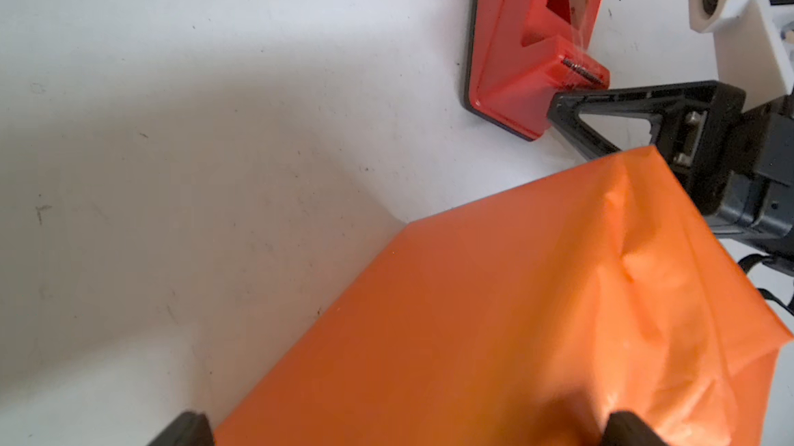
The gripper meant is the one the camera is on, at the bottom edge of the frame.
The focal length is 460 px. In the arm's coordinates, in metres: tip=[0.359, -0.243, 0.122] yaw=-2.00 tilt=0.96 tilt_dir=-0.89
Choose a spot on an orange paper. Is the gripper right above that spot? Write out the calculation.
Orange paper: pixel (499, 372)
Going straight down, the gripper lands at: (261, 408)
Error right in the image ≈ 0.020 m
Error up in the image ≈ 0.012 m
Image right, in the arm's axes = (cos(yaw), sin(yaw)) = (cos(-2.00), sin(-2.00)) = (-0.416, -0.909)
Image up, in the arm's axes = (-sin(yaw), cos(yaw)) = (0.909, -0.416)
Move = error right × image right + error up × image up = 0.020 × (-0.416, -0.909) + 0.012 × (0.909, -0.416) = (0.003, -0.023) m
Goal = tip + move = (0.359, -0.243) + (0.003, -0.023) = (0.362, -0.266) m
Length of the move = √(0.003² + (-0.023)²) = 0.023 m
Lined up (within 0.02 m)? 0.023 ≥ 0.02, so no
